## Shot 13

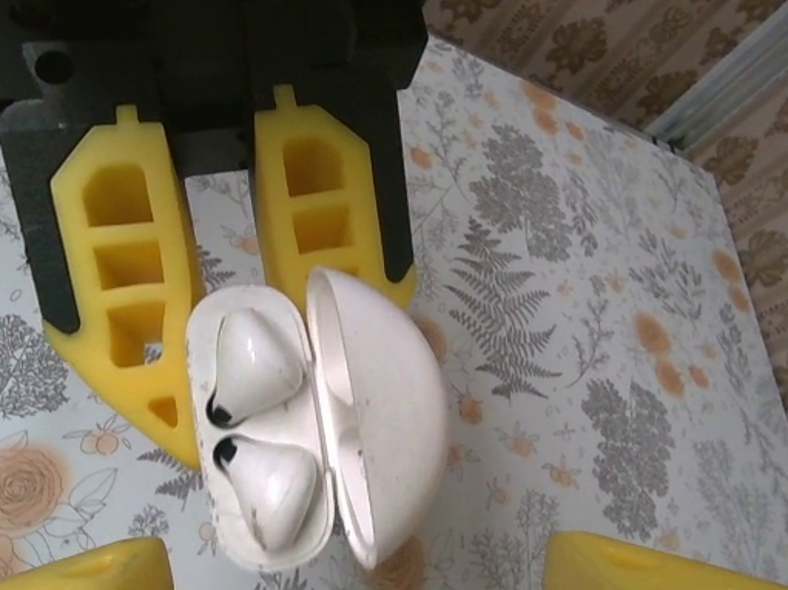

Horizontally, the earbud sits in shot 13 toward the left.
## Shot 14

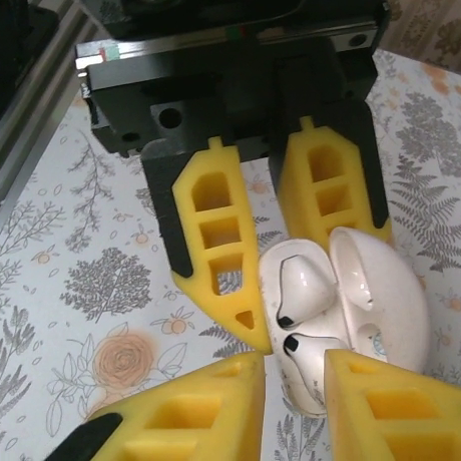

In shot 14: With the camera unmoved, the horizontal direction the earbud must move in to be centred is left.
